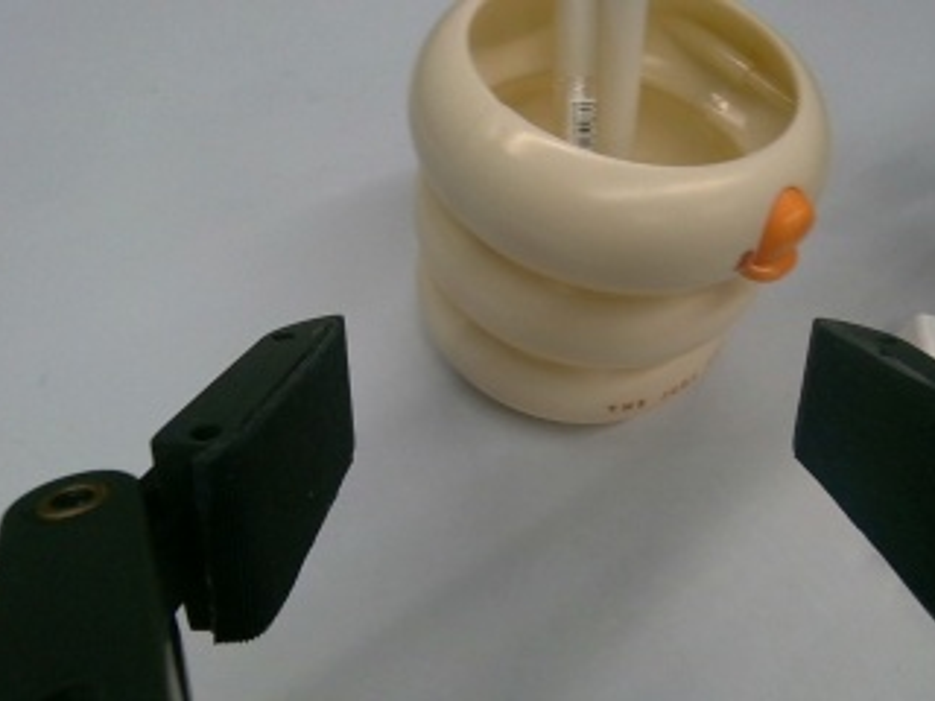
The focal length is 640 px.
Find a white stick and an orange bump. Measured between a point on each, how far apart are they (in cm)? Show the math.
White stick: pixel (617, 121), depth ≈ 18.0 cm
Orange bump: pixel (764, 267), depth ≈ 13.8 cm
Difference across the image ≈ 5.4 cm
Depth difference = 18.0 − 13.8 = 4.2 cm
Total distance = √(difference across the image² + depth difference²) = √(5.4² + 4.2²) = 6.8 cm
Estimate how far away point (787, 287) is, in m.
0.243
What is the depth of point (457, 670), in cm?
15.8
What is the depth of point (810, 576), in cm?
18.2
